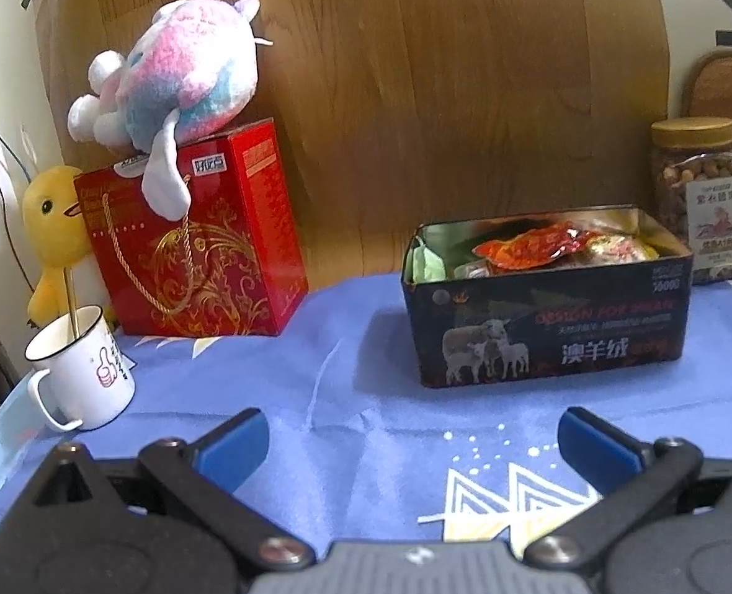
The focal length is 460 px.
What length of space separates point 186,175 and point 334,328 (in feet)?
0.631

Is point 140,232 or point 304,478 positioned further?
point 140,232

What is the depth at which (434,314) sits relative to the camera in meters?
0.298

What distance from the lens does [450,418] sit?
29.1 cm

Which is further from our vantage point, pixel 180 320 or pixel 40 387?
pixel 180 320

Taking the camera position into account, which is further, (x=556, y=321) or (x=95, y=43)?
(x=95, y=43)

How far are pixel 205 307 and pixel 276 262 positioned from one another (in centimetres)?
8.6

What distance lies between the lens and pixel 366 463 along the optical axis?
0.271 metres

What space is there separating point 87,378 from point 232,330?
15.8 centimetres

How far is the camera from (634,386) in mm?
271

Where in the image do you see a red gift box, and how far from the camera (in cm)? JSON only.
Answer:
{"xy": [191, 239], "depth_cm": 40.9}

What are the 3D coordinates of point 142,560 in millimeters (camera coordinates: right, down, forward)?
(-33, 37, 53)

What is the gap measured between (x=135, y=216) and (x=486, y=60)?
370 millimetres

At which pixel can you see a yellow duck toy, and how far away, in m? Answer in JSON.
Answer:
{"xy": [51, 226], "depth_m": 0.419}

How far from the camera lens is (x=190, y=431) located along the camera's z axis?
0.326m

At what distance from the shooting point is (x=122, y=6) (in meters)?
0.410

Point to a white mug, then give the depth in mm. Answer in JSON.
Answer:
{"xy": [82, 369], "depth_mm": 335}

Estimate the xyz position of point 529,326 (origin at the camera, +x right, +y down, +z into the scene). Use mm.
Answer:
(107, 19, 289)

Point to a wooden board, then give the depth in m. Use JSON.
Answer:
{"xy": [439, 34], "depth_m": 0.389}

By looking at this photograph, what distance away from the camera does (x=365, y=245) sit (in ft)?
1.709

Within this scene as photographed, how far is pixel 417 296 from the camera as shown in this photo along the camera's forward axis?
0.968 feet

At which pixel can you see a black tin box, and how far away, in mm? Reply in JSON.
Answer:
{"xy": [551, 332], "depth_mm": 288}

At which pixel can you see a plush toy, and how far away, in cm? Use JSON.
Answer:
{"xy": [172, 65], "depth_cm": 32.0}
